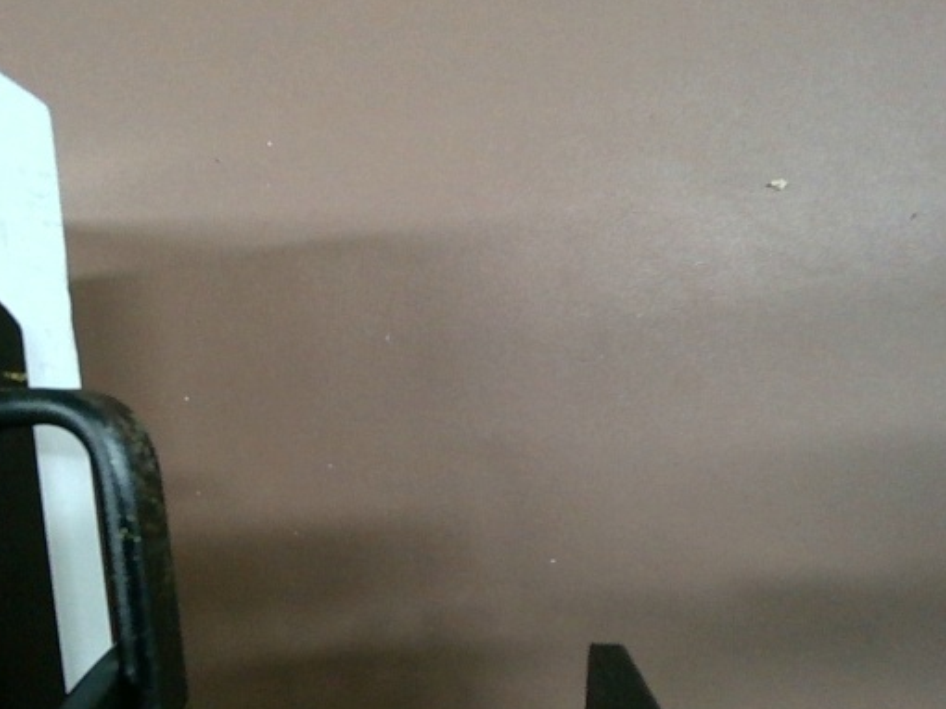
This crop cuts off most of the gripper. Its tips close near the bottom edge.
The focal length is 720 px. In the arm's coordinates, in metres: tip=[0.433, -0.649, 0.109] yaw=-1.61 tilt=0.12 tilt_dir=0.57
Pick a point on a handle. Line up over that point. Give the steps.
Handle: at (134, 518)
Where the gripper would land: (418, 573)
Gap right in the image: about -0.040 m
Gap up in the image: about 0.043 m
Image right, in the arm's axes = (cos(yaw), sin(yaw)) = (cos(-1.61), sin(-1.61)) = (-0.039, -0.999)
Image up, in the arm's axes = (-sin(yaw), cos(yaw)) = (0.999, -0.039)
Move = gap right * image right + gap up * image up = -0.040 * (-0.039, -0.999) + 0.043 * (0.999, -0.039) = (0.045, 0.038) m
New position = tip + move = (0.433, -0.649) + (0.045, 0.038) = (0.478, -0.611) m
Length of the move = sqrt(0.045^2 + 0.038^2) = 0.059 m
Already lined up (within 0.02 m)? 0.059 >= 0.02, so no
